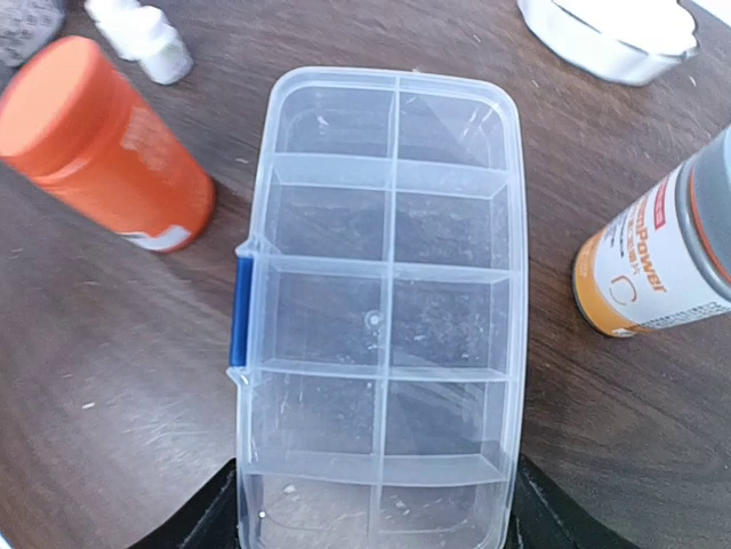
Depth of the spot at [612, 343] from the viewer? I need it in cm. 16.1 centimeters
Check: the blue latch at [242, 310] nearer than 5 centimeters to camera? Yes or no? no
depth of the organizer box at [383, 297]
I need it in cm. 8.1 centimeters
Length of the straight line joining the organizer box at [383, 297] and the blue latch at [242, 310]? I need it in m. 0.031 meters
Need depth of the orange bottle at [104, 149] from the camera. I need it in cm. 10.7 centimeters
